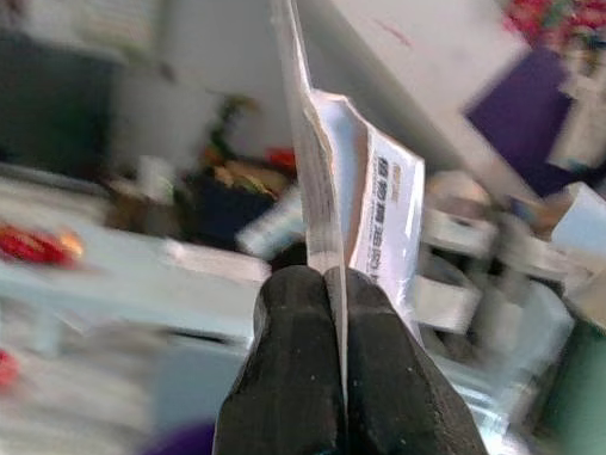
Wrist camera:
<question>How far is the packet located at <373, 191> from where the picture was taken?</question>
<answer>Approx. 13.6 cm.</answer>
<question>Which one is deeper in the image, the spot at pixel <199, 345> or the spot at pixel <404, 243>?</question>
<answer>The spot at pixel <199, 345>.</answer>
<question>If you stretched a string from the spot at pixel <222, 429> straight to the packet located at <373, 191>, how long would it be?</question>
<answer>Approx. 8.9 cm.</answer>
